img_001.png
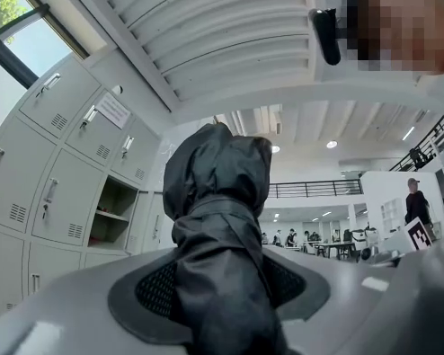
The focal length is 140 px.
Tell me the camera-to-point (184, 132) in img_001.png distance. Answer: 2217 mm
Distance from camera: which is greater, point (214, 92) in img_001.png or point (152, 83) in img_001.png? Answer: Point (214, 92) in img_001.png
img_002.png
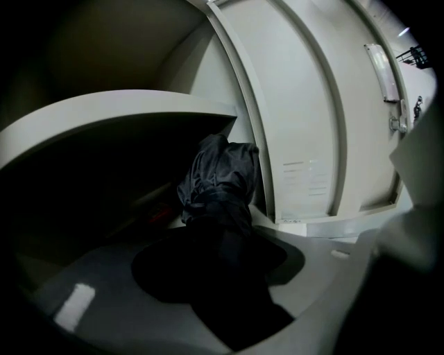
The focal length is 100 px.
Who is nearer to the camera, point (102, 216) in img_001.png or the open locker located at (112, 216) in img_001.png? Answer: The open locker located at (112, 216) in img_001.png
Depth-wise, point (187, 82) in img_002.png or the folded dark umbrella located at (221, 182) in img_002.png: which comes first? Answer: The folded dark umbrella located at (221, 182) in img_002.png
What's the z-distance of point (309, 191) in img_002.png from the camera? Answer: 130 mm
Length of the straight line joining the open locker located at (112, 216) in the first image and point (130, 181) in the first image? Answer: 249 mm
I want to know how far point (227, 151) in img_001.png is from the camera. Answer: 108 mm
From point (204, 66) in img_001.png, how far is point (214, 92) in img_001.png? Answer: 357 mm
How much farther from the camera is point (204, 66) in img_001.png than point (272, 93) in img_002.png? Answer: 1303 mm
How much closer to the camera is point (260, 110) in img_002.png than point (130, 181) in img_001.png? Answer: 672 mm
